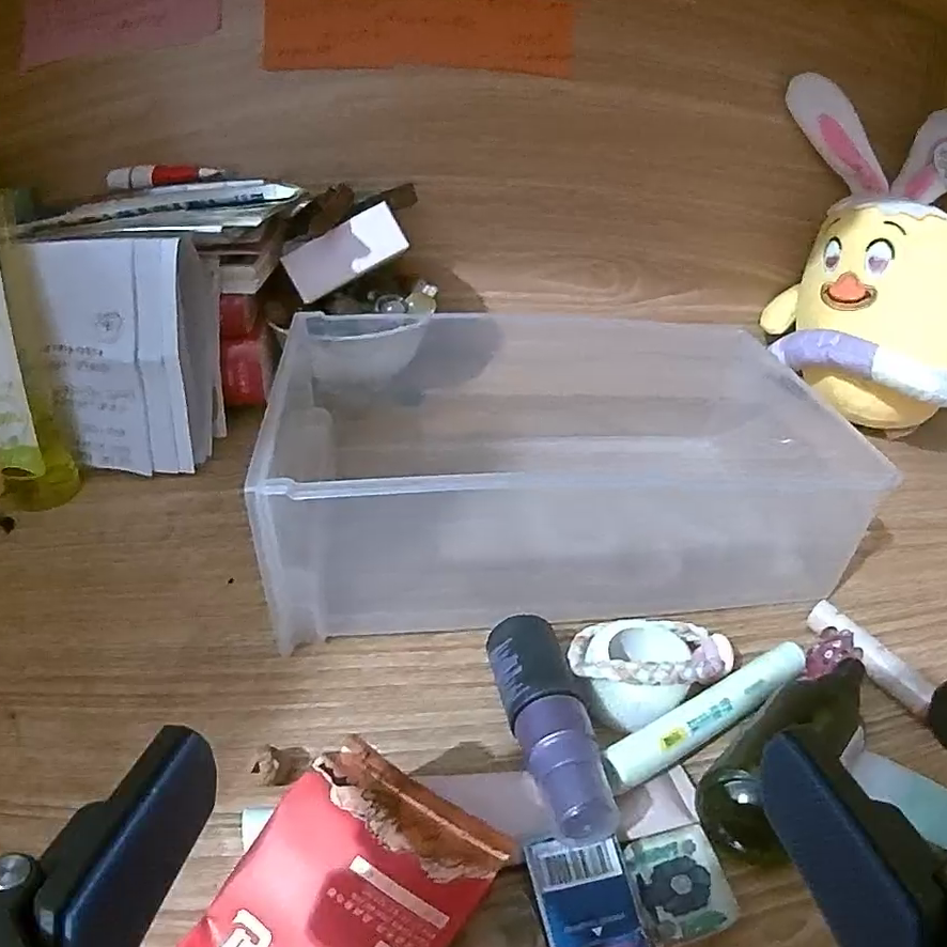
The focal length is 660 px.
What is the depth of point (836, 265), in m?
0.391
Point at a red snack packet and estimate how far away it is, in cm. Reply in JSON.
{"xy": [360, 880], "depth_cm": 14.0}
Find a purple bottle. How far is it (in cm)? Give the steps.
Position in the image: (532, 677)
Opposite edges: (520, 743), (588, 716)
Apparent size = sqrt((588 - 520)^2 + (743 - 716)^2) = 73 px
Real size: about 2.2 cm
Depth = focal length * real size / apparent size = 660 * 2.2 / 73 = 19.9 cm
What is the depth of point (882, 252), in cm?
35.6
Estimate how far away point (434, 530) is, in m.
0.219
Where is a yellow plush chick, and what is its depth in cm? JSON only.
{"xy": [883, 310], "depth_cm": 36.2}
